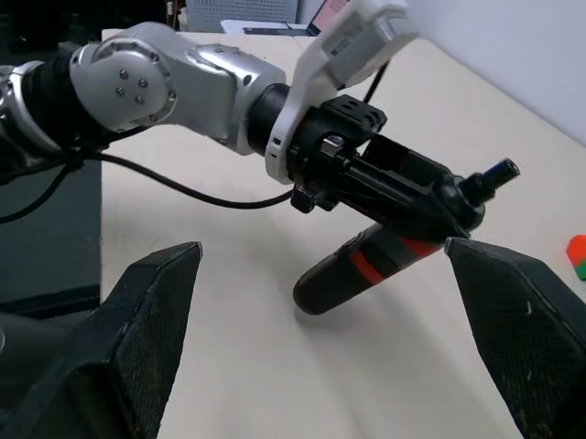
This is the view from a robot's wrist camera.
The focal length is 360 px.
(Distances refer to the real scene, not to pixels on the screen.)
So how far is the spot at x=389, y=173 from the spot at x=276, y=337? 16.4 cm
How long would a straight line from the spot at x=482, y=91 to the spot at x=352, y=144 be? 67.7 cm
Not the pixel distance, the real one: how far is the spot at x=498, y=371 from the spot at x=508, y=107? 77.0 cm
